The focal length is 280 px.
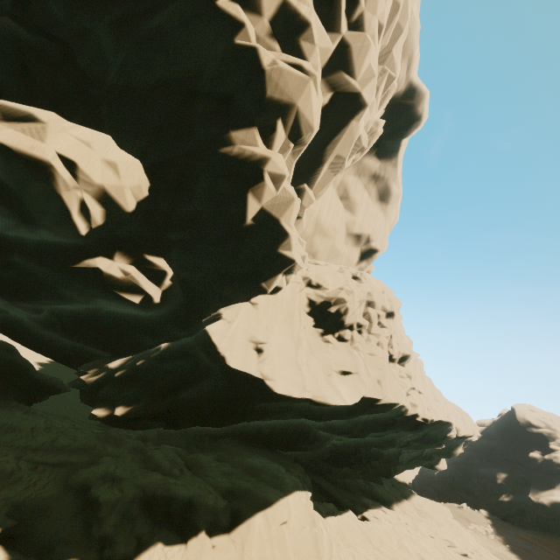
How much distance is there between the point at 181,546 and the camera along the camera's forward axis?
8.96 m

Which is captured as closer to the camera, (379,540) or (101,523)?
(101,523)

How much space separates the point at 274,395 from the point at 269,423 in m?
11.1

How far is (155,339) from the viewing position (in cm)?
1445

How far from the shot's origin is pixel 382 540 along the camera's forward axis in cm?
1457

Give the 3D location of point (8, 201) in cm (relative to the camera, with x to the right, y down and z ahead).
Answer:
(-815, -235, 840)

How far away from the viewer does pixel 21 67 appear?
9.22 meters

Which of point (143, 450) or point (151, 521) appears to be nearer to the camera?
point (151, 521)

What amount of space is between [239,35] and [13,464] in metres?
17.4

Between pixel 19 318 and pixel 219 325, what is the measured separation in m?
11.3

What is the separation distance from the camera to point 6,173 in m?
7.86

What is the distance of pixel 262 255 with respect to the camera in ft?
44.9

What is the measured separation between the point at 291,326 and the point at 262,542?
8111 mm

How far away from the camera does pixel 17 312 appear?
527 inches

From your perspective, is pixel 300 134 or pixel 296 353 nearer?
pixel 296 353

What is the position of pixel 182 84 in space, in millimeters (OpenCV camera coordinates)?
(-3969, -7956, 11391)

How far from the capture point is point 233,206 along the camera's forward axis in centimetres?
1228

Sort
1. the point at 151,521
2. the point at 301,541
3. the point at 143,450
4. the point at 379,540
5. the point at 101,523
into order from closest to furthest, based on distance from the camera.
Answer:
the point at 101,523
the point at 151,521
the point at 301,541
the point at 143,450
the point at 379,540

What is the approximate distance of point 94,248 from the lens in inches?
417

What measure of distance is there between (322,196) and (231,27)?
12.6 m

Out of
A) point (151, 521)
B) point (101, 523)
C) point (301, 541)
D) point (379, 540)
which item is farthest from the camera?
point (379, 540)

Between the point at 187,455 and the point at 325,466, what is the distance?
44.4 feet

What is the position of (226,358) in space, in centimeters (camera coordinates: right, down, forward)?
(-182, 265, 946)
